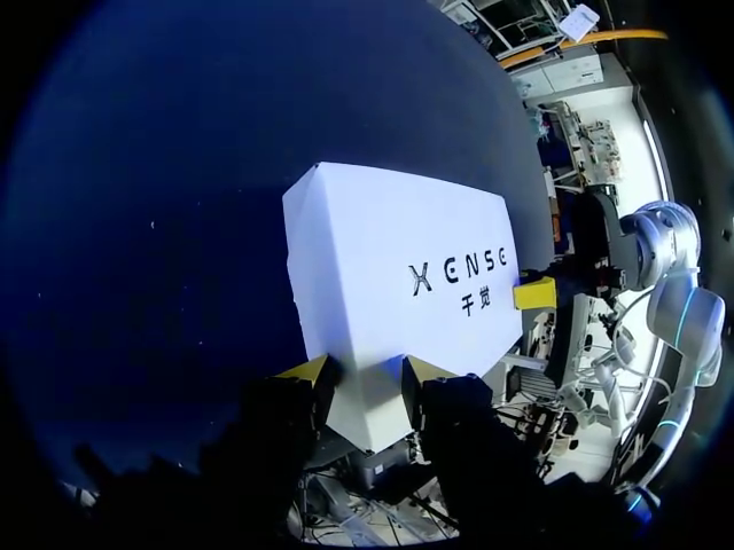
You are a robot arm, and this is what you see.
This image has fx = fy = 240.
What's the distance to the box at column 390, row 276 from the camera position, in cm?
I'd say 10.6 cm.
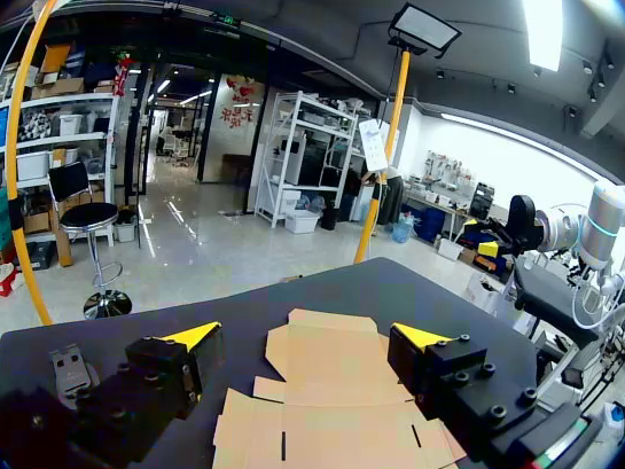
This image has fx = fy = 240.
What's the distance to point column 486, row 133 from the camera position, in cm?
I'd say 356.8 cm.
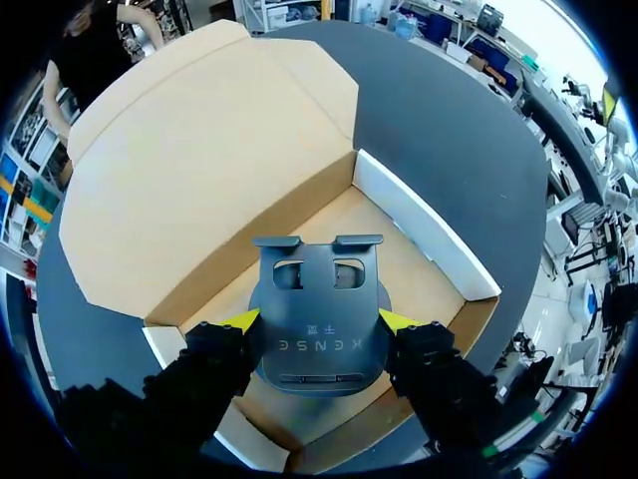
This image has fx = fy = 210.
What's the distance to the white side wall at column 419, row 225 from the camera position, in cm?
I'd say 12.7 cm.
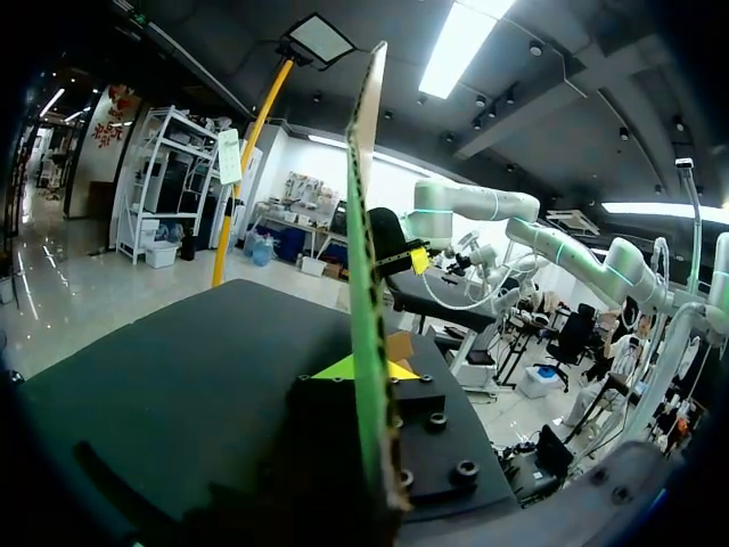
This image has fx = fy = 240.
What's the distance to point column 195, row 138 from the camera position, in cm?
I'd say 232.7 cm.
